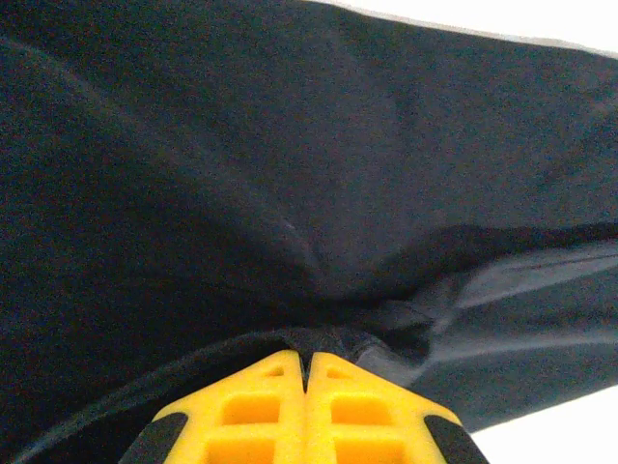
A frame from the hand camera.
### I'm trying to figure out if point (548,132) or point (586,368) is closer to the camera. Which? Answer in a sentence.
The nearer one is point (548,132).

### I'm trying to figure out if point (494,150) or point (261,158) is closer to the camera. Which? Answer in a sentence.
The nearer one is point (261,158).

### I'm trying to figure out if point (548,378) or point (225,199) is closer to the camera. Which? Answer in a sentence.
The nearer one is point (225,199).

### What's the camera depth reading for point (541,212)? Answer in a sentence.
That's 215 mm.

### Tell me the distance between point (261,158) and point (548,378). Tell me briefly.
roughly 230 mm

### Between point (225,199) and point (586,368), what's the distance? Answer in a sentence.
It's about 264 mm.

